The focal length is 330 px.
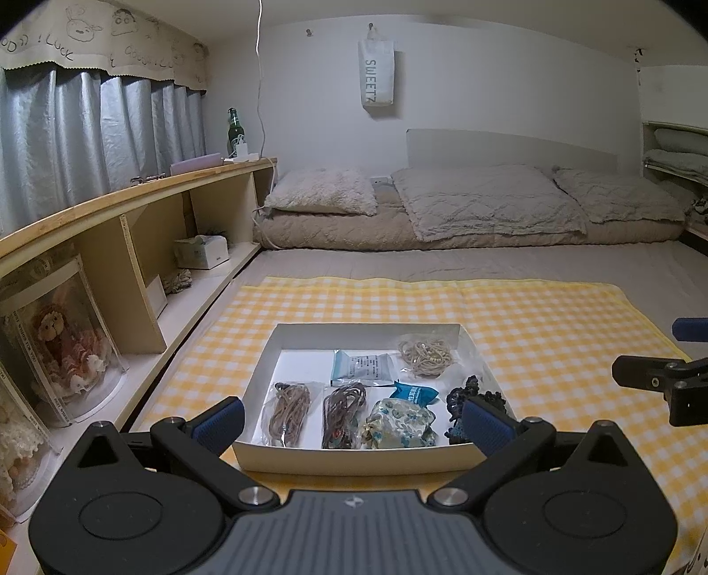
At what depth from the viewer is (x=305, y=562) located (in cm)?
4.3

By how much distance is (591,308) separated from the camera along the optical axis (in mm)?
629

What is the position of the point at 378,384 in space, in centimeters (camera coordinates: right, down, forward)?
(3.4, 9.0, 46.7)

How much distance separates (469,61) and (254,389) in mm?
1494

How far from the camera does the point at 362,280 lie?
81.6cm

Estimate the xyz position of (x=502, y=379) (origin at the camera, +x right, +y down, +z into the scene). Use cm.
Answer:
(23.0, 8.9, 47.0)

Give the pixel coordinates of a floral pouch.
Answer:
[398,422]

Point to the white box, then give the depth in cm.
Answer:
(354, 458), 30.3 cm

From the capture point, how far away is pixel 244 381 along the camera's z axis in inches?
18.78

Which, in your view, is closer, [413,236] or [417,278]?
[417,278]

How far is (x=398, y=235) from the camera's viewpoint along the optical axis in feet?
3.385

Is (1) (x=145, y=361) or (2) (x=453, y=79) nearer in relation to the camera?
(1) (x=145, y=361)

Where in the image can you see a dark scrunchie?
[468, 398]

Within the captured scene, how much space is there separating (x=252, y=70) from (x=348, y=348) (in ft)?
4.289

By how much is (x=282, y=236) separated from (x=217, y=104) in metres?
0.780

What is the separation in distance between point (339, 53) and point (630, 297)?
54.14 inches

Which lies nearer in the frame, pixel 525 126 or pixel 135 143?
pixel 135 143

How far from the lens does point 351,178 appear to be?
1.081m

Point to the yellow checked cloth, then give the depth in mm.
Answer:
[552, 319], 608 mm

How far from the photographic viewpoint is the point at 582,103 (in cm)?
104.5

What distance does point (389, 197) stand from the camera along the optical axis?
114.4 cm
